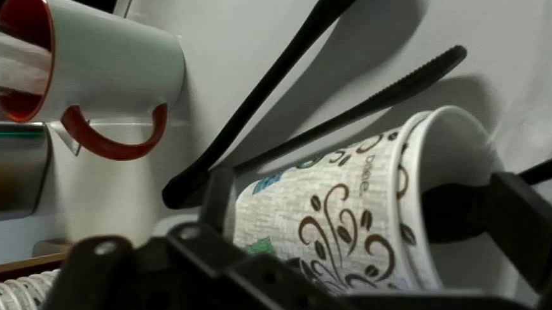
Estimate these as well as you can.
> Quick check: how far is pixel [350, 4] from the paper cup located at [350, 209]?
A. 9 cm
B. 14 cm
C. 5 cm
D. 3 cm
B. 14 cm
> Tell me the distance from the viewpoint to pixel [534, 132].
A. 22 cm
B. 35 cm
A. 22 cm
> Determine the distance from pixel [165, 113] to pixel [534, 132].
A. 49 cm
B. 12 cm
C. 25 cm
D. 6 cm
C. 25 cm
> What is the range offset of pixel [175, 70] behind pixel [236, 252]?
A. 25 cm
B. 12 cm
A. 25 cm
